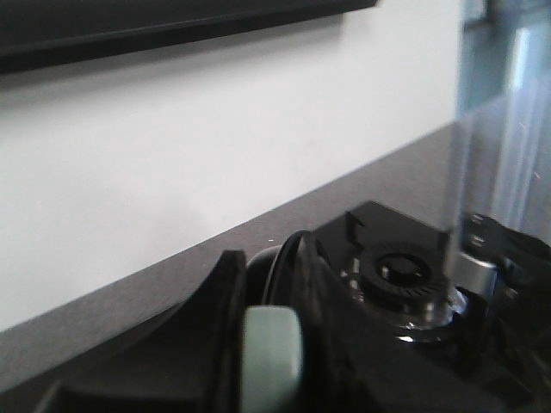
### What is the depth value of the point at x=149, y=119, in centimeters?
53.4

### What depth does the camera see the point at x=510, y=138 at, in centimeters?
96.3

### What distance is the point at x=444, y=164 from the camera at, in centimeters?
87.5

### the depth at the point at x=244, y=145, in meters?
0.649

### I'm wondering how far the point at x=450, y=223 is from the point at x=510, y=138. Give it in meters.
0.404

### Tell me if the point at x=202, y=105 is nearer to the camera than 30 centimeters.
no

